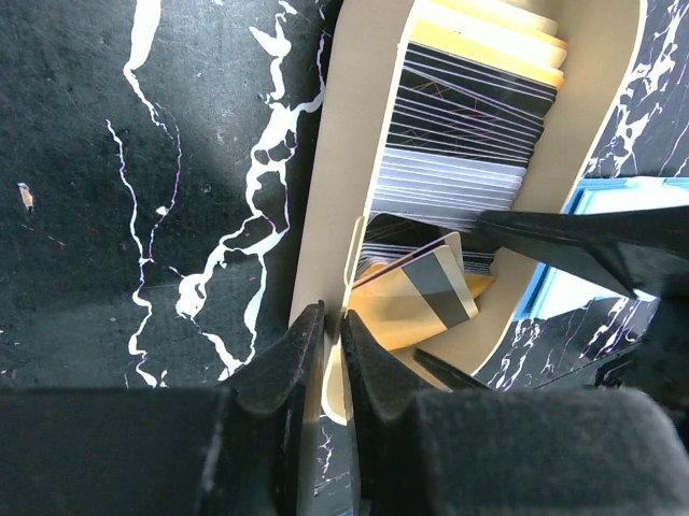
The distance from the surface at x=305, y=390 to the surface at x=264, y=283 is 9.4 cm.
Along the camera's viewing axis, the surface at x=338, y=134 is 13.3 cm out.
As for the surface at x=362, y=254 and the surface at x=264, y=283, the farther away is the surface at x=264, y=283.
